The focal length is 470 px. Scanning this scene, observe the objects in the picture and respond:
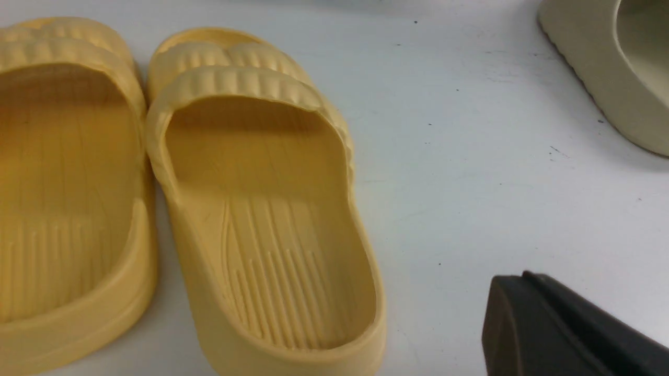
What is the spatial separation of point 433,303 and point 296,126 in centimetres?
12.9

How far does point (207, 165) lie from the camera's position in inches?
10.21

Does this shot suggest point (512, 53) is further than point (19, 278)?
Yes

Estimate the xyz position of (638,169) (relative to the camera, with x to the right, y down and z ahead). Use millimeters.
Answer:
(205, -16, 322)

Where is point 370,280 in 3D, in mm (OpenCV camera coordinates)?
(15, 38, 208)

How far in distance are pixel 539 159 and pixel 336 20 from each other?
21.1 centimetres

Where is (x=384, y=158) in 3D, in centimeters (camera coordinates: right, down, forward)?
(3.0, -2.2, 29.9)

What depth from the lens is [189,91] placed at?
21.8 cm

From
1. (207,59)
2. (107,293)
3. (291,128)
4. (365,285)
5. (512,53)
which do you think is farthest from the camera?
(512,53)

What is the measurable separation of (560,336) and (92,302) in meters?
0.16

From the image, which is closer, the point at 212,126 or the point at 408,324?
the point at 408,324

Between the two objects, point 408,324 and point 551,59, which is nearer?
point 408,324

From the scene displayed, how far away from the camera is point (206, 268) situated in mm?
204

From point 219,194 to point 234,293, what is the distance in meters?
0.06

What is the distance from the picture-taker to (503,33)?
1.428 ft

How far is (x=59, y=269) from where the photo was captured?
8.09 inches

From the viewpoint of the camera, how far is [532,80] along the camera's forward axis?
385 mm

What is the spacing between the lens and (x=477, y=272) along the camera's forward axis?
0.25 meters

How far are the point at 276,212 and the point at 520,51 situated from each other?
0.957 ft

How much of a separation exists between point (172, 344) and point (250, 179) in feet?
0.30

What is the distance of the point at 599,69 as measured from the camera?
0.37 metres

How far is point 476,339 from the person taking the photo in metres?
0.22

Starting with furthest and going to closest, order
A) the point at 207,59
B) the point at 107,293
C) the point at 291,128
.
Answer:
the point at 291,128 > the point at 207,59 > the point at 107,293
